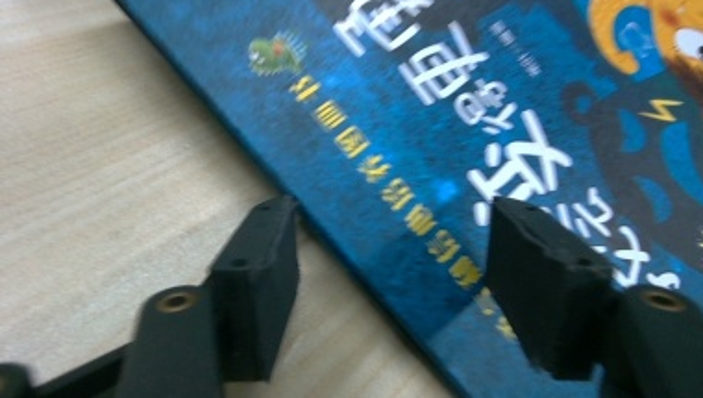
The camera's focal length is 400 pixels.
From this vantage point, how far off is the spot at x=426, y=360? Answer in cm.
11.5
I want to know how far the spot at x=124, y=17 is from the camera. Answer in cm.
13.5
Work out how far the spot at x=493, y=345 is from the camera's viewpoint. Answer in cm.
9.6
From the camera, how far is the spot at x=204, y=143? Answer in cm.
12.4
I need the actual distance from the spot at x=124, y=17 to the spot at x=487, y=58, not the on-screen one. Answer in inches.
4.8
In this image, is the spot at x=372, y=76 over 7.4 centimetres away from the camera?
Yes.
